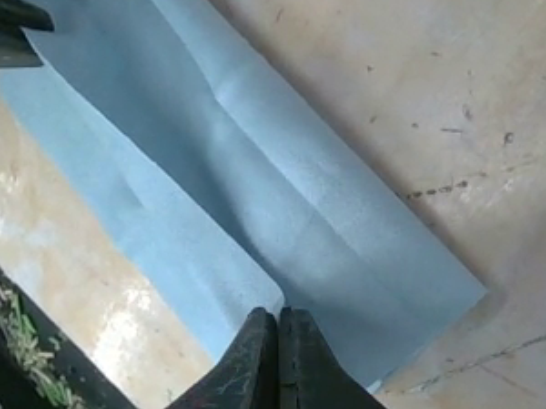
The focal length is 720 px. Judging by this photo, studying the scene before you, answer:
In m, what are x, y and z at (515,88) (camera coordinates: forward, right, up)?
(0.136, 0.047, 0.022)

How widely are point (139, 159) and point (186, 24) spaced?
0.118 ft

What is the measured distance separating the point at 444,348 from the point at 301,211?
4.3cm

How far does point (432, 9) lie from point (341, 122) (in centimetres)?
3.0

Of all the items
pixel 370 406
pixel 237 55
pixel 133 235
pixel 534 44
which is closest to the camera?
pixel 370 406

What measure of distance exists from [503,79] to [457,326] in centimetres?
5.2

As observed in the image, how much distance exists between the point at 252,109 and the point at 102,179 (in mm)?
53

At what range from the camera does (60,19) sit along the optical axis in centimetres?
18.4

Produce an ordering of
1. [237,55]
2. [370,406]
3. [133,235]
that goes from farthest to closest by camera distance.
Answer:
[133,235] > [237,55] > [370,406]

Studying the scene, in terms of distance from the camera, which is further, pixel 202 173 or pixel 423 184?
pixel 202 173

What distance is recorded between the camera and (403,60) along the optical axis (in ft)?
0.479

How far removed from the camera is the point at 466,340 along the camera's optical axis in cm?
14.8

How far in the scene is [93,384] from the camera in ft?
0.765

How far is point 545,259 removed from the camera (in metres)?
0.137

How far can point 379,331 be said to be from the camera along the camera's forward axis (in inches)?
6.07

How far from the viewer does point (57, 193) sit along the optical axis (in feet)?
0.669

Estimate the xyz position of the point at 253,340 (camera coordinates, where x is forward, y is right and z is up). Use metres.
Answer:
(0.121, -0.003, -0.023)

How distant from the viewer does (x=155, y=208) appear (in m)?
0.182

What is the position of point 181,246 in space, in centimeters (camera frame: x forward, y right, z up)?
(18.0, -2.3, -1.1)

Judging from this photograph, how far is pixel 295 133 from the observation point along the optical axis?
15.7 centimetres

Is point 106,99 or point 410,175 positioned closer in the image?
point 410,175

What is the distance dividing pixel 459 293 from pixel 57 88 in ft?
0.392

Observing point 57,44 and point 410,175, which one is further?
point 57,44
